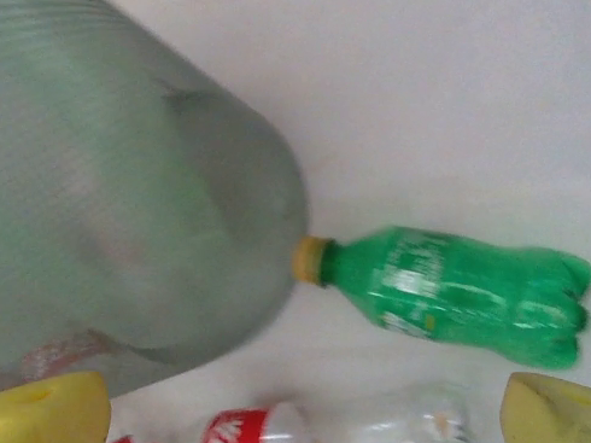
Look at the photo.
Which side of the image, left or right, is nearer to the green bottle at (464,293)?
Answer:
right
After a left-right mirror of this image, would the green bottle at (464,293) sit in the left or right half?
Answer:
left
